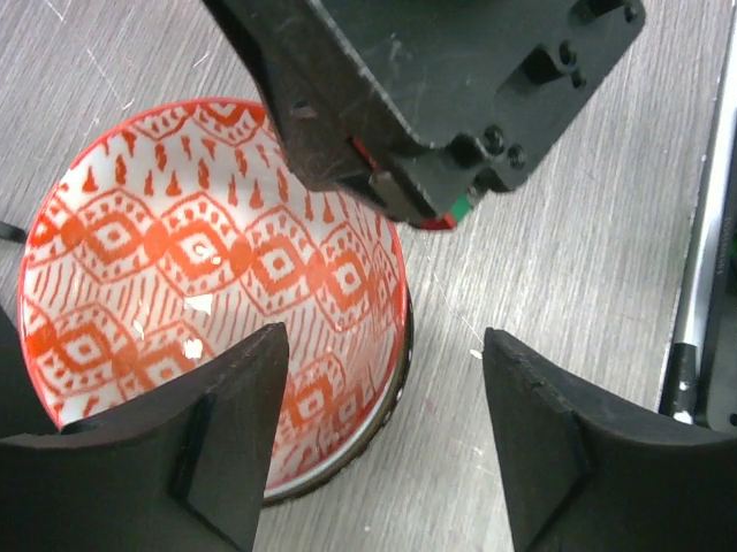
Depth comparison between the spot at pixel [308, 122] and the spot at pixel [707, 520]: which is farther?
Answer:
the spot at pixel [308, 122]
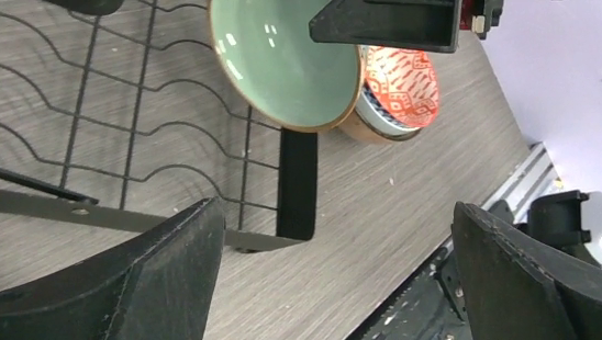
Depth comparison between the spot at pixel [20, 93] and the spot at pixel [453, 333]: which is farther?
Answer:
the spot at pixel [453, 333]
